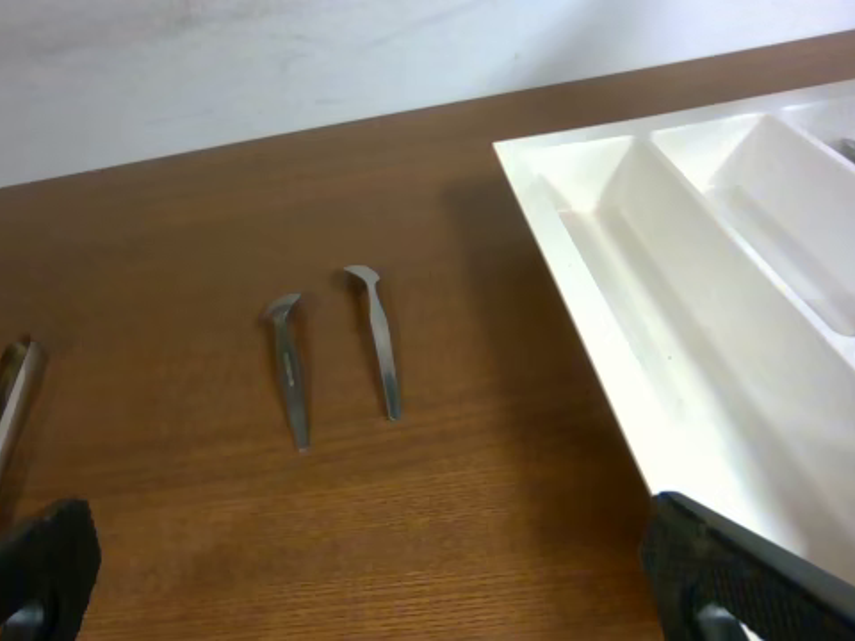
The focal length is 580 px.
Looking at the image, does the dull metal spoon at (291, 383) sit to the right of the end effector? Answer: Nope
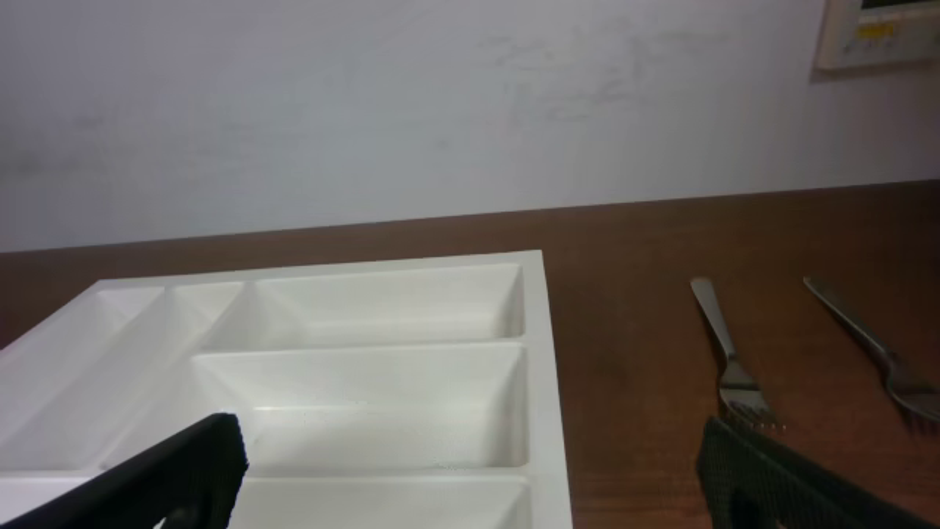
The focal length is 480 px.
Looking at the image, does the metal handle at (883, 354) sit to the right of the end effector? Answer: Yep
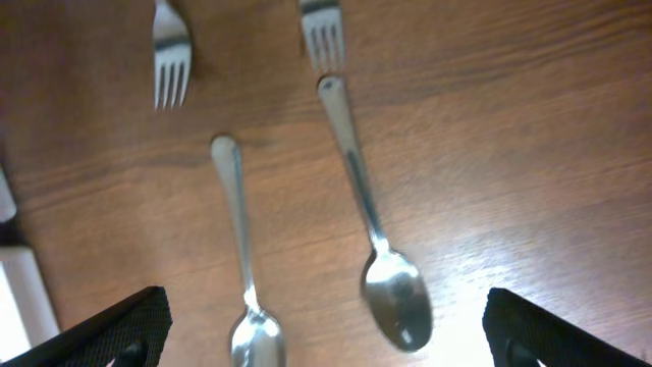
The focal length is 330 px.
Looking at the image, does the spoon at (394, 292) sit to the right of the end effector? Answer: Yep
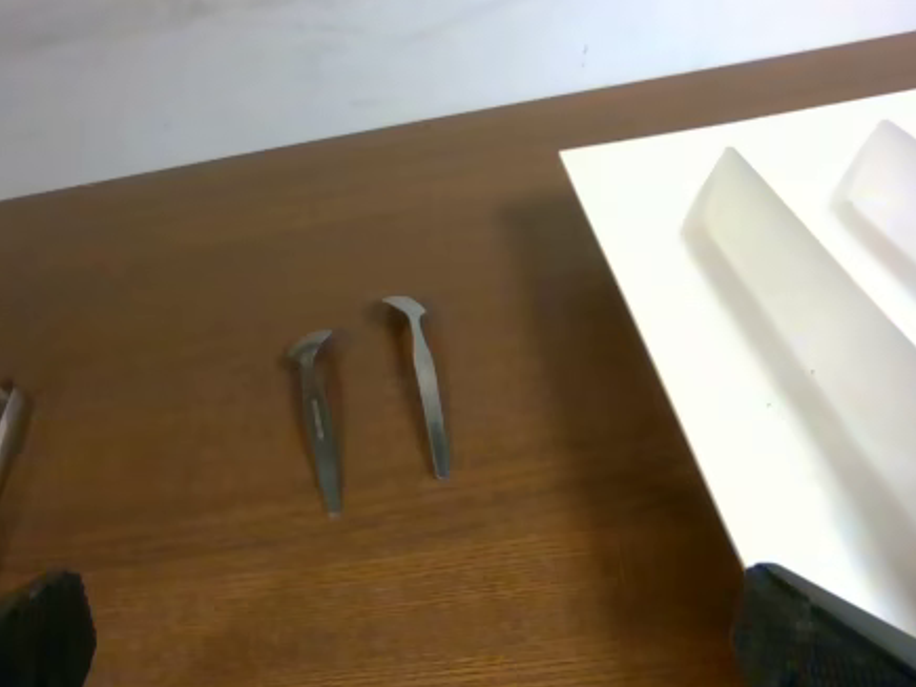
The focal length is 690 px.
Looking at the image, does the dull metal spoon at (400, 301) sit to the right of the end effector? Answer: Nope
